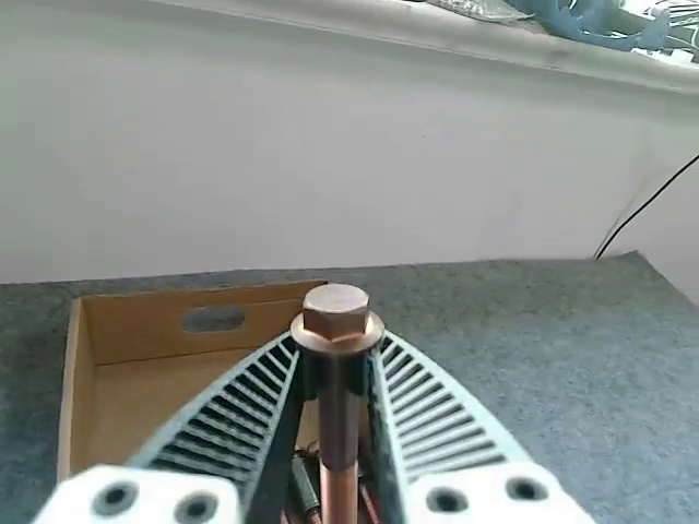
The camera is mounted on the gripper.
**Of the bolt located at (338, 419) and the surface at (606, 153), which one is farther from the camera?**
The surface at (606, 153) lies farther out.

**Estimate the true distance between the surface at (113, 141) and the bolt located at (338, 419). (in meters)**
Somewhere around 0.341 meters.

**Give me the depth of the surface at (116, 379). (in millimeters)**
Roughly 362 millimeters.

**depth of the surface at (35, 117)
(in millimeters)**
346 millimeters or so.

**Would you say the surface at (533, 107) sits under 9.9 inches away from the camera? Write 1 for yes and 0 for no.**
0

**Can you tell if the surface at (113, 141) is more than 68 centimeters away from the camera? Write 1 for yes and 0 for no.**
0

